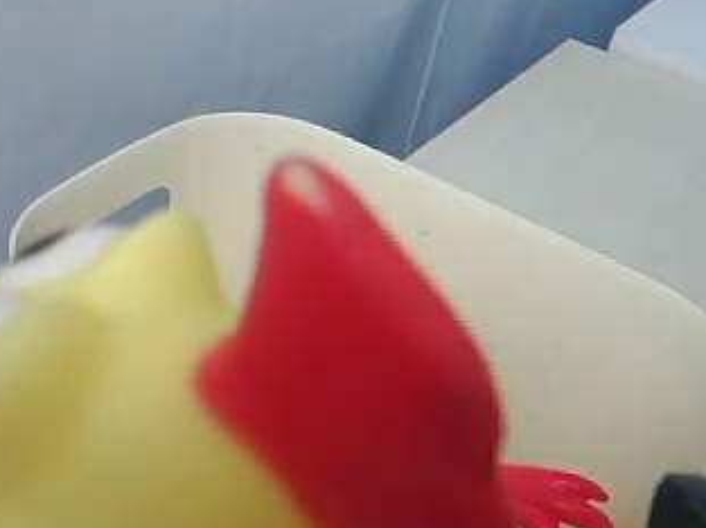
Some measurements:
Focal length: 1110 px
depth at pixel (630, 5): 1.385 metres
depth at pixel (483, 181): 0.759 metres
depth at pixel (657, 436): 0.435 metres
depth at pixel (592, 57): 0.950 metres
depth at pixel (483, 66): 1.096 metres
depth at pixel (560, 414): 0.469 metres
